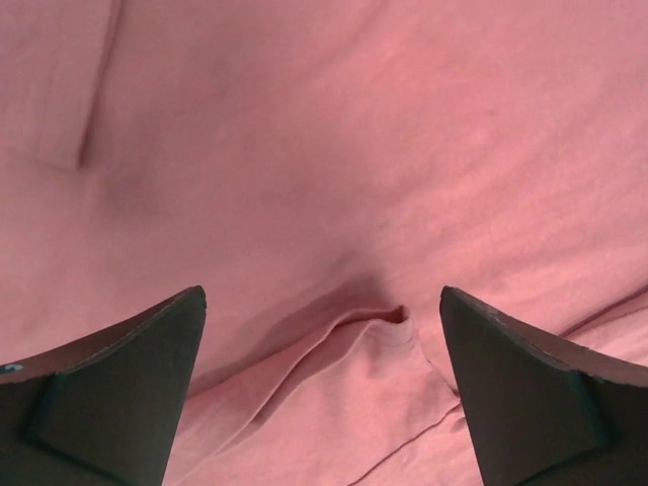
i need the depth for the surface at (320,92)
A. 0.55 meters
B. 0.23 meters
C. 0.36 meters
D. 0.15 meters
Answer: D
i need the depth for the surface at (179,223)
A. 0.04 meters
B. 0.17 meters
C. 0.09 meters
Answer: B
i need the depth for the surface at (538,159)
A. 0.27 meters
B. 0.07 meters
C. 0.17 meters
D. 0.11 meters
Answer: C
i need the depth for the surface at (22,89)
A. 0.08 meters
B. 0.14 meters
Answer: B
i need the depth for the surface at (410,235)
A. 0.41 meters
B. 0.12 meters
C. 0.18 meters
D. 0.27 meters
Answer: C
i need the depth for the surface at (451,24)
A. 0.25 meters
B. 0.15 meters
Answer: B
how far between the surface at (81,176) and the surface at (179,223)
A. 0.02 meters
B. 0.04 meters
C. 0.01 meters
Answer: B
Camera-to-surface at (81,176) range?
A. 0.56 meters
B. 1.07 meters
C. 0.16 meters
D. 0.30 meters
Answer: C
